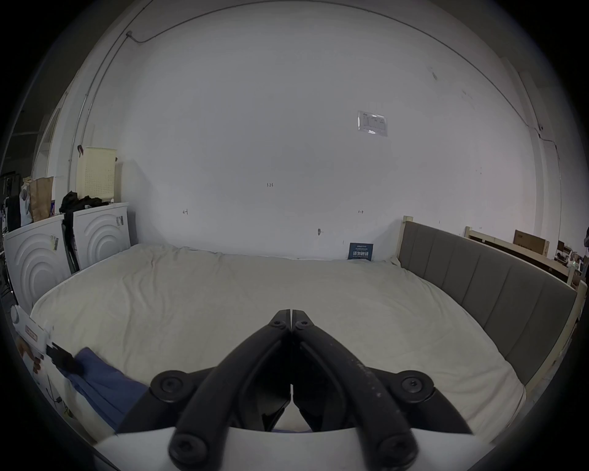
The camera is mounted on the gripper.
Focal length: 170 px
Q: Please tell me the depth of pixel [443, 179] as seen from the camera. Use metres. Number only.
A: 1.035
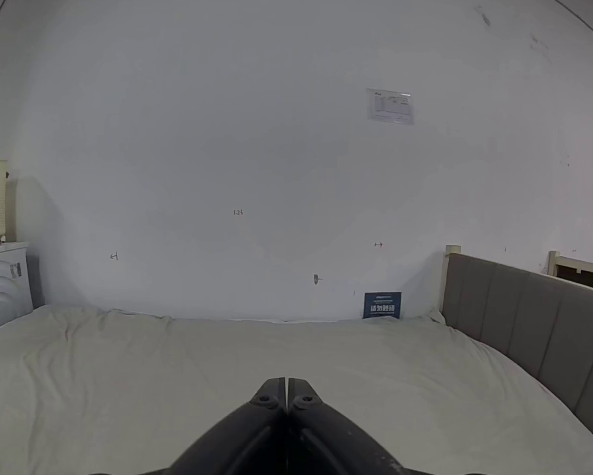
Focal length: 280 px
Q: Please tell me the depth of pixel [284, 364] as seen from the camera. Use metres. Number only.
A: 0.752
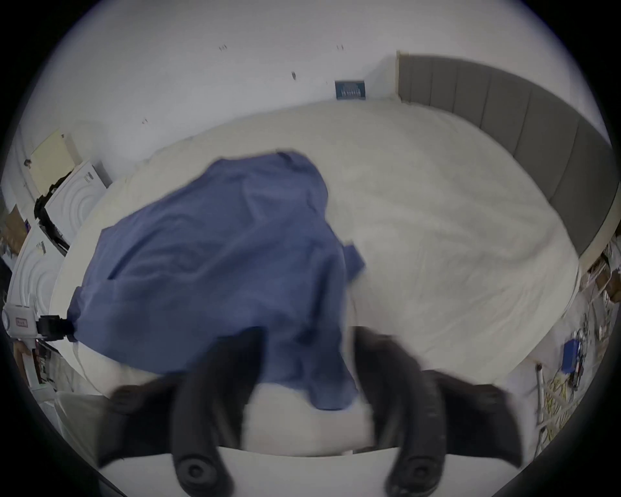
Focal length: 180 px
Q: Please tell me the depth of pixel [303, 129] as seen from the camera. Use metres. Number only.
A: 0.447
